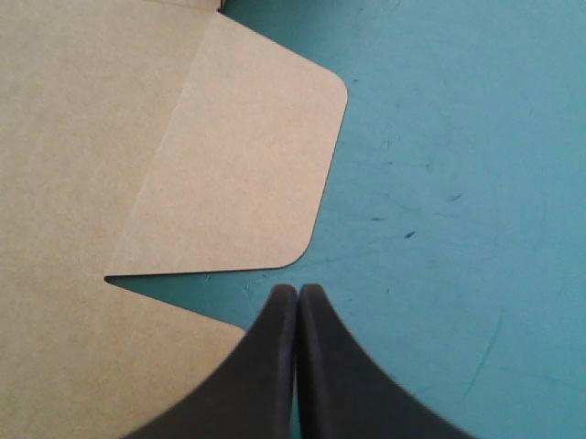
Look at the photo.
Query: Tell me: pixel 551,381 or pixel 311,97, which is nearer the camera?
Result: pixel 551,381
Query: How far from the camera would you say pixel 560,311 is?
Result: 219 millimetres
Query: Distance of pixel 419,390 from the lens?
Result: 209 millimetres
